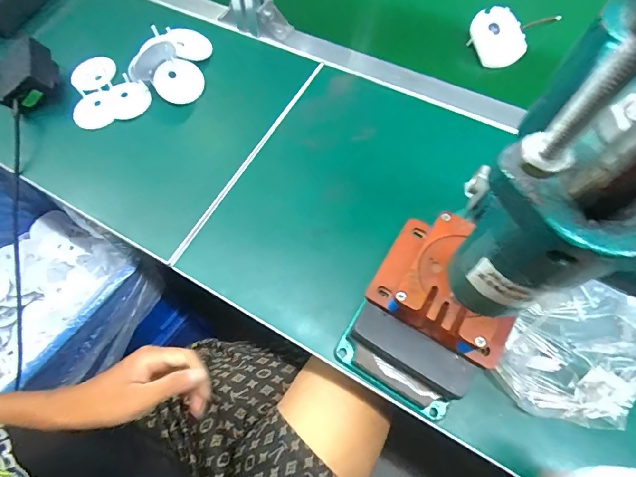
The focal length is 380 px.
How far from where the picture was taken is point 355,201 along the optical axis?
0.50 m

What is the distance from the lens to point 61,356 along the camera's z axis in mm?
532

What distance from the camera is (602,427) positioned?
33.7 cm

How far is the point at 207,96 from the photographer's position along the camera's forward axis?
51.4cm

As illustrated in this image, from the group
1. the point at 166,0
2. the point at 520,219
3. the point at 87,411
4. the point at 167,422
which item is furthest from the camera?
the point at 166,0

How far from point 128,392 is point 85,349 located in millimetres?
287

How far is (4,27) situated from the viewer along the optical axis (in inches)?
20.33

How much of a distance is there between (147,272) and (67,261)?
0.29 metres

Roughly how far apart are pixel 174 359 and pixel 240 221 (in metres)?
0.17

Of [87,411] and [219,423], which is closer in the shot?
[87,411]

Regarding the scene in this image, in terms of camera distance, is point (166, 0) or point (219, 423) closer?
point (219, 423)

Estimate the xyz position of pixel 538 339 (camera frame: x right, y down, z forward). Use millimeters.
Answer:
(207, 95, 373)

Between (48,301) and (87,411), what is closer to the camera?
(87,411)

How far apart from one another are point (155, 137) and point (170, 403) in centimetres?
36.9

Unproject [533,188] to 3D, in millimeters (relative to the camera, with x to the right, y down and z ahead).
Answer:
(73, -17, 135)

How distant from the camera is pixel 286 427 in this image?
438 millimetres

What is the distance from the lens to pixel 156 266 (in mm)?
612

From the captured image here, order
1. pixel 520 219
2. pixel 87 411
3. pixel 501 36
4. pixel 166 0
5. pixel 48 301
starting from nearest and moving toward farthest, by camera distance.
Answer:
pixel 520 219 → pixel 87 411 → pixel 501 36 → pixel 166 0 → pixel 48 301

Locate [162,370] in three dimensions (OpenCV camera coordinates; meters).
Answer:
(-0.154, 0.130, 0.362)

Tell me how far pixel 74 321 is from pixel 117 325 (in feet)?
0.25

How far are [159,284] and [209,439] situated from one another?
307 mm

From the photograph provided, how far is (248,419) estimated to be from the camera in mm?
477

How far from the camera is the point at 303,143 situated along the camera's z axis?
47.9 centimetres
